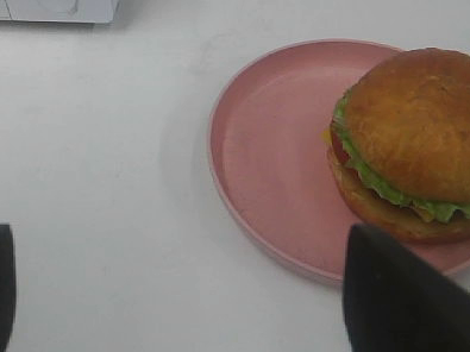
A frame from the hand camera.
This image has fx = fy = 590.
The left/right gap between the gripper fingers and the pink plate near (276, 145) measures 77mm to the right.
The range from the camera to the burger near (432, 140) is 329mm.
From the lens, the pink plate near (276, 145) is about 439mm away.
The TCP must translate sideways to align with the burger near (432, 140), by 142mm to the right.
